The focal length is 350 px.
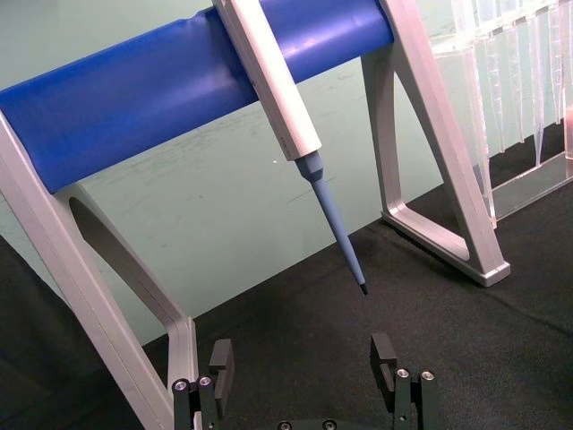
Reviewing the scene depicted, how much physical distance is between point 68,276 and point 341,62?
0.772ft

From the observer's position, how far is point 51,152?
22.4cm

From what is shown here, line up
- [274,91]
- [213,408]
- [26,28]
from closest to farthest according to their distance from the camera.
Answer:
[213,408]
[274,91]
[26,28]

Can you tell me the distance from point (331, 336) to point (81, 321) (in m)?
0.192

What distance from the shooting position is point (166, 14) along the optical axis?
55.7 cm

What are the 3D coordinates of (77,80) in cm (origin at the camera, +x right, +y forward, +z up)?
(-13.4, 22.3, 8.2)

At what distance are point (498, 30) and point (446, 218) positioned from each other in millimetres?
187

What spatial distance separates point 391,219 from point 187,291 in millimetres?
449

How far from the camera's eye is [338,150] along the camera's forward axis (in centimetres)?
72.7

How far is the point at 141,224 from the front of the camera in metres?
0.626

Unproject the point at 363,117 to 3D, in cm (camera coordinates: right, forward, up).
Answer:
(15.4, 72.4, 18.9)

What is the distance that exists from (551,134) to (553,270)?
0.851 feet

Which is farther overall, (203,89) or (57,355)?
(57,355)

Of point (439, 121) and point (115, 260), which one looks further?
point (115, 260)

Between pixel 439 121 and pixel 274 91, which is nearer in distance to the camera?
pixel 274 91

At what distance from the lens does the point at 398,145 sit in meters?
0.775

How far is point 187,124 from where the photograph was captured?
238 mm

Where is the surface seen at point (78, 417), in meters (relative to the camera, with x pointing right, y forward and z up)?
(-0.196, 0.327, -0.195)

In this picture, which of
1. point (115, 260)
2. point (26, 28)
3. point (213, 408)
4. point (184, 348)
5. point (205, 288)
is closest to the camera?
point (213, 408)

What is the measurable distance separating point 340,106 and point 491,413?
59.0 centimetres

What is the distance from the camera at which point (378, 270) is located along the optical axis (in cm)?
35.5

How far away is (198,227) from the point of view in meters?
0.662

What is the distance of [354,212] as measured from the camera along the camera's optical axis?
0.785 metres
